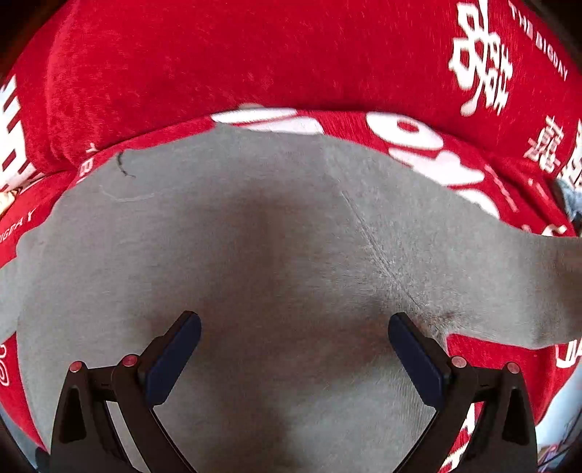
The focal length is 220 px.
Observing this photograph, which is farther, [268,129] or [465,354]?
[268,129]

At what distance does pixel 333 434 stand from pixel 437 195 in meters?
0.21

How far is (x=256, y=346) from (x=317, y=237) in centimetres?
7.9

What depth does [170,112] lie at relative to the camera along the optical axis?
202mm

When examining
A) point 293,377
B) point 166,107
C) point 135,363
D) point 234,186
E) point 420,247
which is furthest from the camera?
point 166,107

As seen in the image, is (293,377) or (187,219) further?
(187,219)

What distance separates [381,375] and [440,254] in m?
0.10

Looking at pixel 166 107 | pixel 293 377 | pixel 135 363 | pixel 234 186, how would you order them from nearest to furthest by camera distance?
pixel 135 363
pixel 293 377
pixel 234 186
pixel 166 107

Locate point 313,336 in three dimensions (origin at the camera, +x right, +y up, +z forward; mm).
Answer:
(12, -49, 119)

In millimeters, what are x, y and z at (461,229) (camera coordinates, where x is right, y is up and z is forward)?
(149, 16, 156)

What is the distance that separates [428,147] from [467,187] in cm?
7.1

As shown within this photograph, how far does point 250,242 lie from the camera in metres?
0.15

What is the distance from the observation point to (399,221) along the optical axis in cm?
15.6

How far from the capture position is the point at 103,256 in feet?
0.45

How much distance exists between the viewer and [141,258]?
138mm

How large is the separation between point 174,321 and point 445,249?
19.8cm

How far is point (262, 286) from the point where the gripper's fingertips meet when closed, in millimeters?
22

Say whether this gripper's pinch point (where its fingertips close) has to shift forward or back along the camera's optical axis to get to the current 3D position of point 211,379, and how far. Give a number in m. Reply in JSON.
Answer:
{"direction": "back", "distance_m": 0.026}

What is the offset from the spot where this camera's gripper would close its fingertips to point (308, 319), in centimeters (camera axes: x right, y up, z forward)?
(0.9, -0.6, -0.7)

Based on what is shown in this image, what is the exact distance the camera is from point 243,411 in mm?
97

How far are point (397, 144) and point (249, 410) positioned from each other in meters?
0.28

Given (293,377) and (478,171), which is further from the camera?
(478,171)

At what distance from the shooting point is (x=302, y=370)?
0.358 ft

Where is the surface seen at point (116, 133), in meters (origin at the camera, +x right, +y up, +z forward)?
(-0.233, 0.152, 0.199)

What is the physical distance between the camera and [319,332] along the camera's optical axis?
120 mm

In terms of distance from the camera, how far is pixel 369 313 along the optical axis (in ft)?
0.41

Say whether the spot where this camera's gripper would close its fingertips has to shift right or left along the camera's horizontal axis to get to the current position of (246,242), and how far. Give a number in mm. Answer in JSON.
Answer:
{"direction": "left", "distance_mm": 30}
